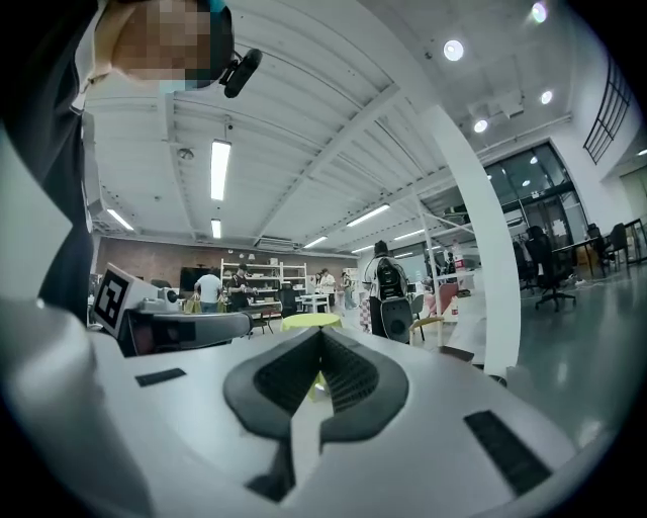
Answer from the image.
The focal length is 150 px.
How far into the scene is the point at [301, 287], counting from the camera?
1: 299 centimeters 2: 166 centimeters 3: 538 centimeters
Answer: 3
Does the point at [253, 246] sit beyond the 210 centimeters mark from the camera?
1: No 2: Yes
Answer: 2
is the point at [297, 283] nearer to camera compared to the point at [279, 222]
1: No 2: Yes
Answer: 1
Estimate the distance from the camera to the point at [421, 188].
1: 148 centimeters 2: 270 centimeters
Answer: 2
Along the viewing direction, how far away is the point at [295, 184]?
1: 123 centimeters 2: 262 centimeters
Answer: 2
